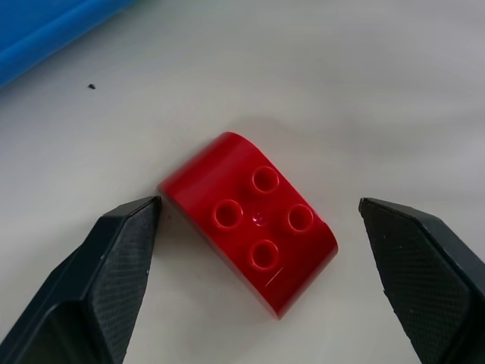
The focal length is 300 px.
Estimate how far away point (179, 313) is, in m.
0.095
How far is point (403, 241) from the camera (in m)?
0.077
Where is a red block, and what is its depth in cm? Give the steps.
Pixel: (250, 221)
Endpoints: (196, 155), (310, 280)
Apparent size = √((310 − 196)² + (280 − 155)²) = 169 px
Actual size ≈ 5.4 cm
Depth = focal length × actual size ÷ apparent size = 300 × 5.4 ÷ 169 = 9.6 cm
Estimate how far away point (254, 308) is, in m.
0.101
